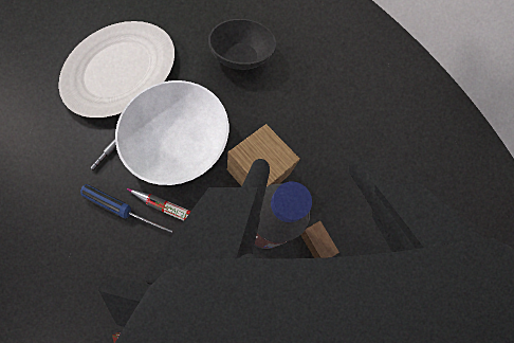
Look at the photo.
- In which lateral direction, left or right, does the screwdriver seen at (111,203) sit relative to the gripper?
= left
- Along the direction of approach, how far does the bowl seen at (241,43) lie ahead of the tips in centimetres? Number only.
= 32.3
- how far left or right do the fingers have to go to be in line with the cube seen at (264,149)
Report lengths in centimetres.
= 4.0 left
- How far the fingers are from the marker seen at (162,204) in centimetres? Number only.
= 22.0
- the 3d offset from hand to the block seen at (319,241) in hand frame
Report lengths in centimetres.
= 2.4 right; 13.5 down; 12.6 forward
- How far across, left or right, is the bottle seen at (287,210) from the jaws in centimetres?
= 1.4 left
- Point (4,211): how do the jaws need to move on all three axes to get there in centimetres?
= 42.7 left; 9.7 down; 4.7 forward
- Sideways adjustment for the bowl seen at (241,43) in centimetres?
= 9.7 left
